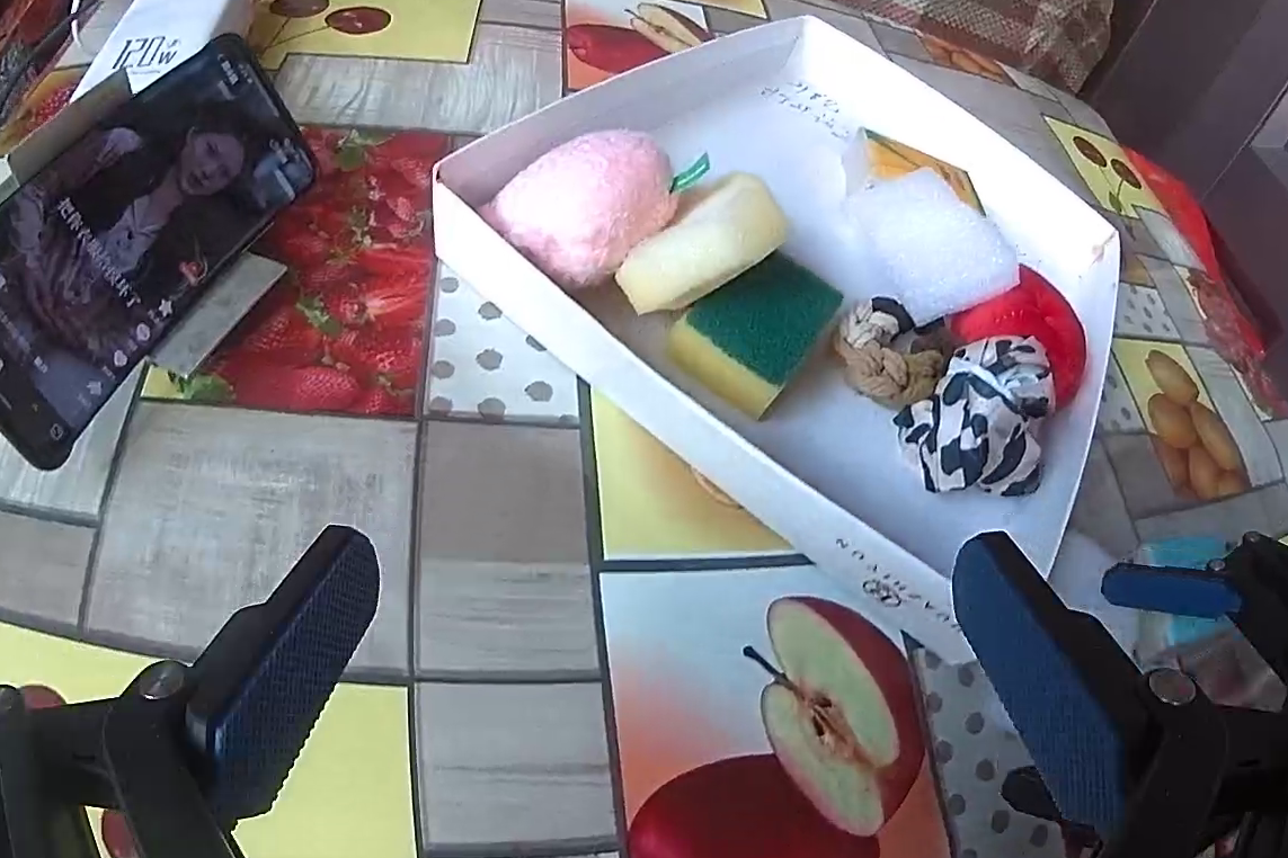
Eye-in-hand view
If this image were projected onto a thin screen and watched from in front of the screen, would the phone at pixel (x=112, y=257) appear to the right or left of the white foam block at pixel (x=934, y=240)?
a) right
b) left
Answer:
b
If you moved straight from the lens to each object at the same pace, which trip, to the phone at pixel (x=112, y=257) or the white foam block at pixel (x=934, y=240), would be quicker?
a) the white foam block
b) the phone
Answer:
b
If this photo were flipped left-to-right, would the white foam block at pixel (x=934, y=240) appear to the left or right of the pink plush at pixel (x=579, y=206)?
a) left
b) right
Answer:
a
